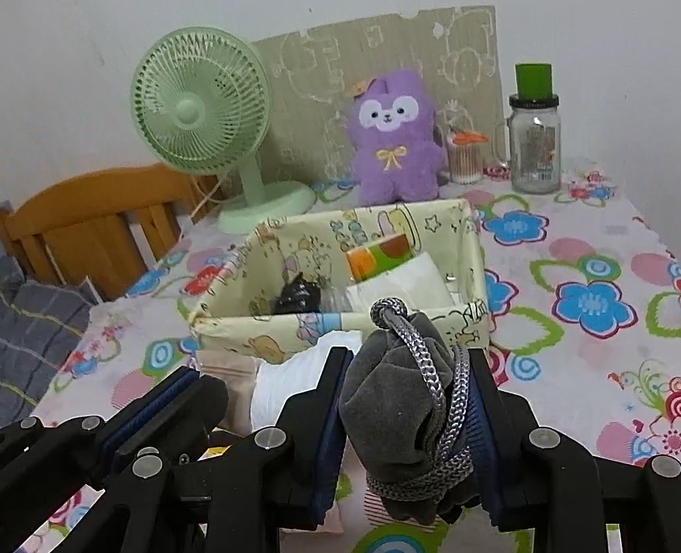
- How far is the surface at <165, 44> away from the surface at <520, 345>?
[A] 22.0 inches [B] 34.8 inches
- A
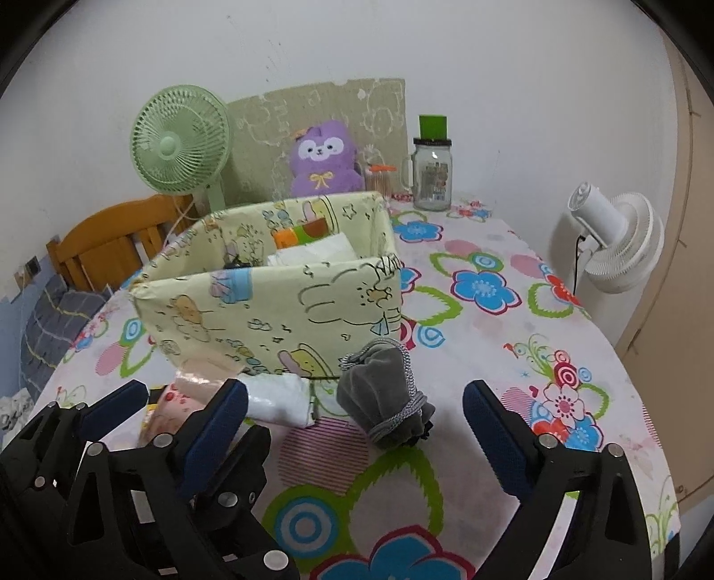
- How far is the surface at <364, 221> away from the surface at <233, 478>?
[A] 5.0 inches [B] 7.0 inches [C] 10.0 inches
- C
